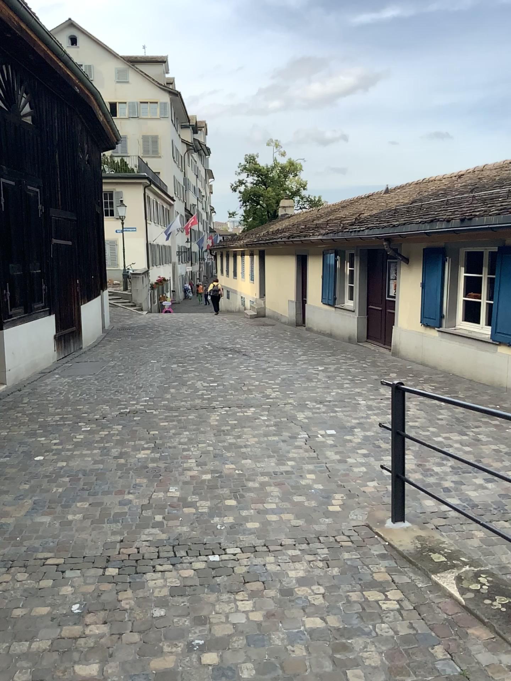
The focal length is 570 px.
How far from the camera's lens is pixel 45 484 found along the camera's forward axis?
4512mm

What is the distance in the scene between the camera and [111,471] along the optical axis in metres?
4.79

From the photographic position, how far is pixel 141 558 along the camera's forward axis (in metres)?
3.38

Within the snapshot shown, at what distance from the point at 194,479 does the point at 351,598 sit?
78.7 inches

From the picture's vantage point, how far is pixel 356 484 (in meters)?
4.70

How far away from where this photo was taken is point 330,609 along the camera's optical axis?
9.31 ft

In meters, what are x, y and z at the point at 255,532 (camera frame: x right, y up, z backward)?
(0.01, -1.33, -3.77)

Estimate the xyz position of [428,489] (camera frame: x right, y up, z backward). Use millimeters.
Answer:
(1402, -1260, -4559)

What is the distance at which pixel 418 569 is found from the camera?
3250 millimetres

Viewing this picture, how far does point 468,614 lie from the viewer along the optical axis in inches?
110

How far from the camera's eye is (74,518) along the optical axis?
391 centimetres

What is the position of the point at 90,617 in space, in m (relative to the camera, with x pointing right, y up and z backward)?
(-0.80, -1.39, -2.77)

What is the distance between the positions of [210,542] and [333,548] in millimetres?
774

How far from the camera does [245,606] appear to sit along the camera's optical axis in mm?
2863
